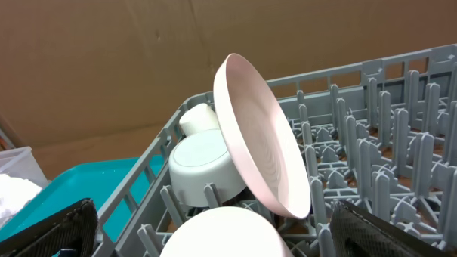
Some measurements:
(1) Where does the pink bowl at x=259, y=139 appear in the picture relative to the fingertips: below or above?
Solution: above
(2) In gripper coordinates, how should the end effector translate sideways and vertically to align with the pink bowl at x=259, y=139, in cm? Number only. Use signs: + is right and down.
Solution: 5.4, 6.8
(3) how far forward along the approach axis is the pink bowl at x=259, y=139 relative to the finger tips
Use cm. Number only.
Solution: 18.5
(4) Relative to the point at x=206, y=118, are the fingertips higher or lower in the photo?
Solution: lower
